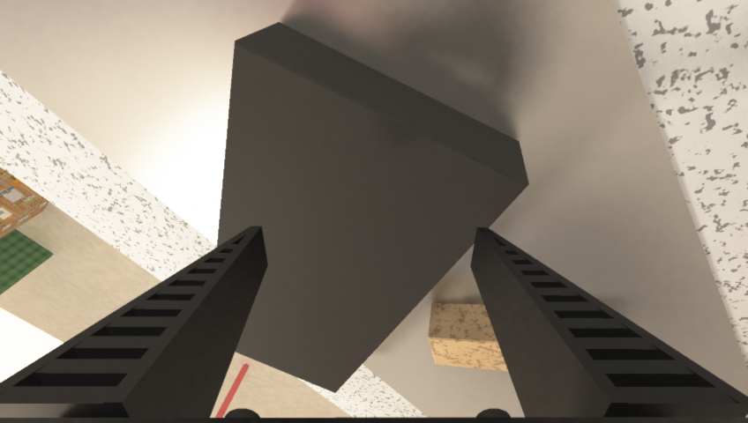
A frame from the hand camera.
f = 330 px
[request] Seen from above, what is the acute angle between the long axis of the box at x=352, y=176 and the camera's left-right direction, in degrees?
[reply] 68
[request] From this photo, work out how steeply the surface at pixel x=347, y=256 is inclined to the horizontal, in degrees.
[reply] 0
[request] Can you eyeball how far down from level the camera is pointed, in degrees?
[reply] 49
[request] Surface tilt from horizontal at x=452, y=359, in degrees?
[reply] 0
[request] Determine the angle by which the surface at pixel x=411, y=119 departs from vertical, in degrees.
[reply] 0
